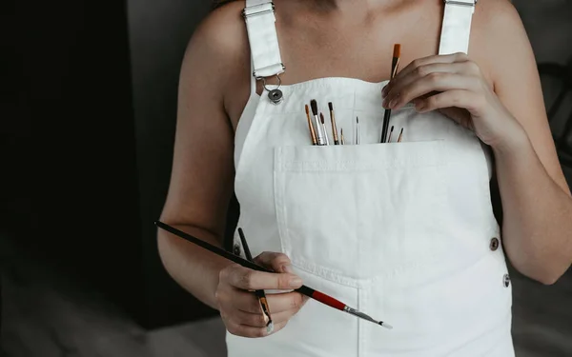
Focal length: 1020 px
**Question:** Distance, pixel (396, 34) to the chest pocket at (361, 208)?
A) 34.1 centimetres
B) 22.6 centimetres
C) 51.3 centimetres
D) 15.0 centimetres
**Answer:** B)

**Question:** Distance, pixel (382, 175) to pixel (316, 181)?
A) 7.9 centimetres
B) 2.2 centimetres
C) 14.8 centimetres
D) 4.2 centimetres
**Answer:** A)

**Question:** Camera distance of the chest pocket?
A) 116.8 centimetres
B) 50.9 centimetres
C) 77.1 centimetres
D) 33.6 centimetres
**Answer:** A)

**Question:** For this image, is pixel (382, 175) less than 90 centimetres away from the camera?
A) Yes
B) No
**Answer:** B)

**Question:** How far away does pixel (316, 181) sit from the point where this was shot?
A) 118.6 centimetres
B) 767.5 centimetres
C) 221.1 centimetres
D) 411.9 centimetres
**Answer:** A)

